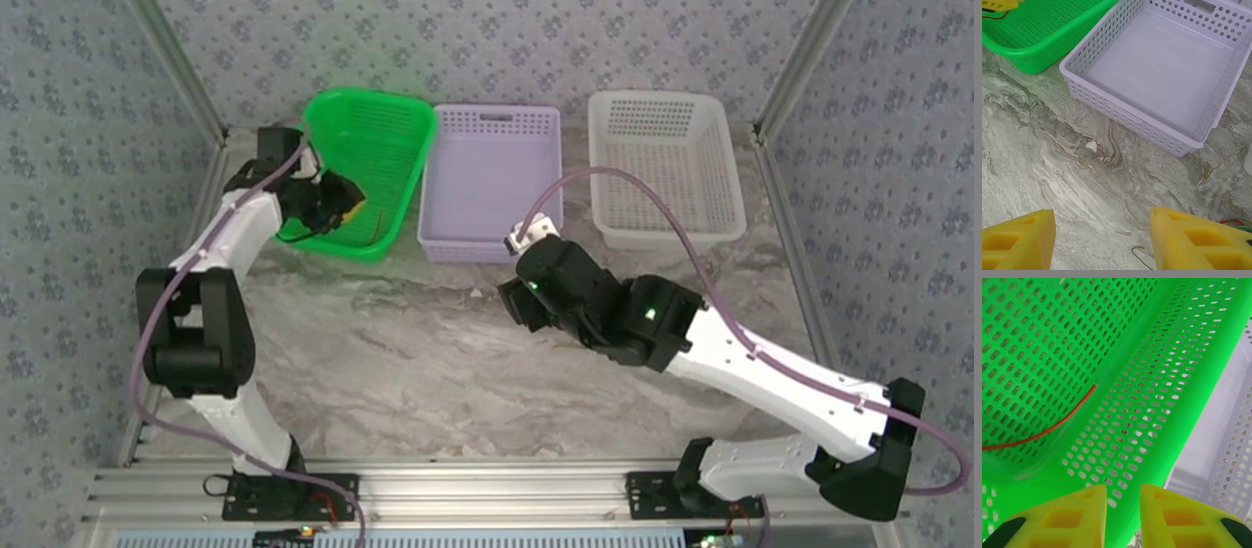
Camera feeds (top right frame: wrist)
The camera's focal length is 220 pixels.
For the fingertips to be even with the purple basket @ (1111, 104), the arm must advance 255 mm.
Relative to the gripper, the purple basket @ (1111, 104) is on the right.
